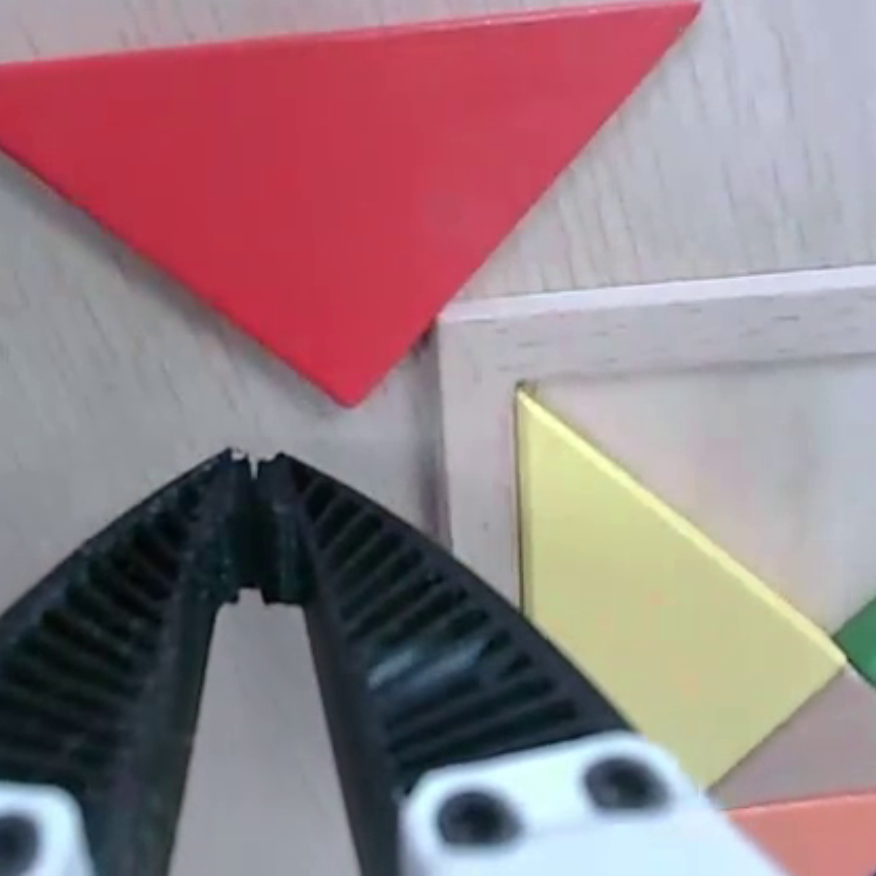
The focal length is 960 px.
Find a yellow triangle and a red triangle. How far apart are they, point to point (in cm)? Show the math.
Yellow triangle: at (651, 600), depth ~ 14.2 cm
Red triangle: at (321, 180), depth ~ 12.3 cm
Offset across the image ~ 7.6 cm
Depth offset = 14.2 - 12.3 = 1.9 cm
Total distance = sqrt(offset across the image**2 + depth offset**2) = sqrt(7.6**2 + 1.9**2) = 7.8 cm
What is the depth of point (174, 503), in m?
0.119
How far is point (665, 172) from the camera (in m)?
0.130
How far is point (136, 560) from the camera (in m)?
0.108
